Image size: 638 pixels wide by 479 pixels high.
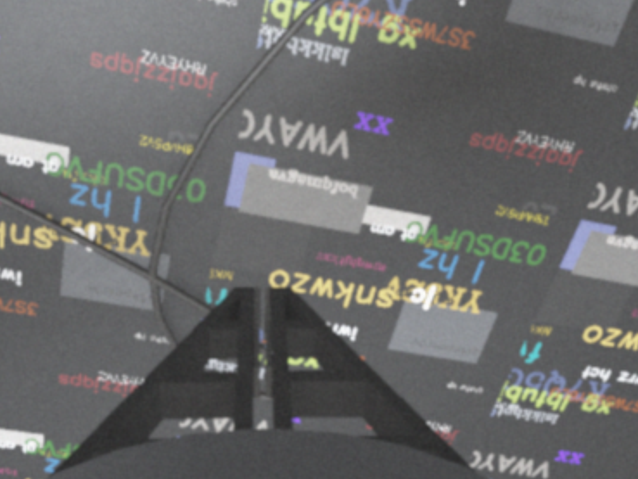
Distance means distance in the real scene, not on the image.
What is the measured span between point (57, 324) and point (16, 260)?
3.9 centimetres

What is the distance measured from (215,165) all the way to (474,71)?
0.117 meters

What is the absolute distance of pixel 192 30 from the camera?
23.9cm

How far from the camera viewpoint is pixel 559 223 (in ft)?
0.973

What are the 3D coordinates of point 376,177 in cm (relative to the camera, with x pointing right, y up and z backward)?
(2.5, 2.8, -27.6)

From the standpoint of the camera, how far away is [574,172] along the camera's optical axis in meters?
0.285

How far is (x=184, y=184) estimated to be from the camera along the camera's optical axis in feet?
0.869

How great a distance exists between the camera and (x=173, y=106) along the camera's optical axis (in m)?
0.252

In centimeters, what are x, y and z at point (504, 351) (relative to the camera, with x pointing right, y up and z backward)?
(9.5, -5.8, -32.7)

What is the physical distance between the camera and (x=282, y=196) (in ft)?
0.904

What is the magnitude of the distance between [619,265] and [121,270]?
241 mm

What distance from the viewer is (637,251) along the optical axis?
1.009 feet

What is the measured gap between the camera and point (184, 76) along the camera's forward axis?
247 millimetres

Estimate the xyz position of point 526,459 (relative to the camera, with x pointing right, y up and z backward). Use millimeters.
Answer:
(117, -125, -363)

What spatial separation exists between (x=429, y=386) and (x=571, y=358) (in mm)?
75

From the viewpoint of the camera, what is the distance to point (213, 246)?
0.283m
